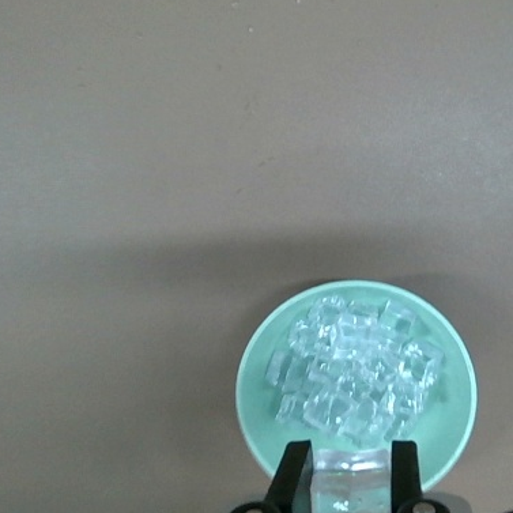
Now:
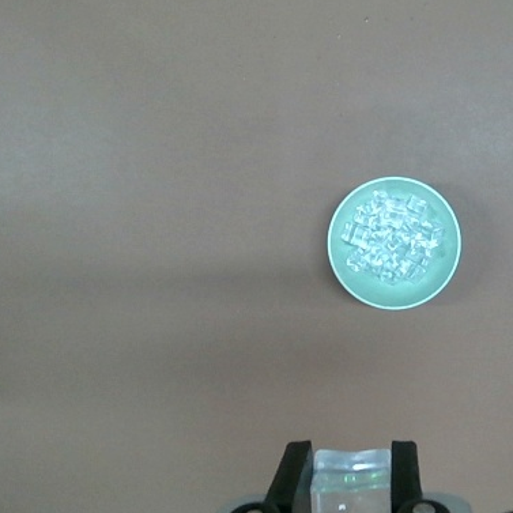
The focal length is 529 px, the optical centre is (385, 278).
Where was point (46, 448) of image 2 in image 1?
out of view
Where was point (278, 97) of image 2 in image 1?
[150, 140]
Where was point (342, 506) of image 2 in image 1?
moved
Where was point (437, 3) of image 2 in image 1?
out of view
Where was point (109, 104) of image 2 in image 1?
out of view
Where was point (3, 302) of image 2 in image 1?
out of view
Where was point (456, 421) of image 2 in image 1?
out of view
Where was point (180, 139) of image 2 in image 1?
out of view
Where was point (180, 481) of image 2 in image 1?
out of view
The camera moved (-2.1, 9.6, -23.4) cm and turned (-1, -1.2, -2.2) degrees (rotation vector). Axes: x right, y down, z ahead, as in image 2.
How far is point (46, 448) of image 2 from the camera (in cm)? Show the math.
Match in image 1: out of view, so can't triangulate
Depth ~ 63.4 cm
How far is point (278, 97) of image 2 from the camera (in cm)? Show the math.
Match in image 1: (150, 140)
Lens distortion: small
With the camera's turn undone = (150, 140) rotated by (1, 1.2, 2.2) degrees = (168, 123)
Disparity in x = 168 - 278 = -110 px
Pixels from centre = 168 - 385 = -217 px
Depth = (focal length * move right - pixels from centre * move ahead) / disparity = (529 * (-2.1) - (-217) * (-23.4)) / (-110) = (-1110.9 - 5077.8) / (-110) = -6188.7 / (-110) = 56.3 cm
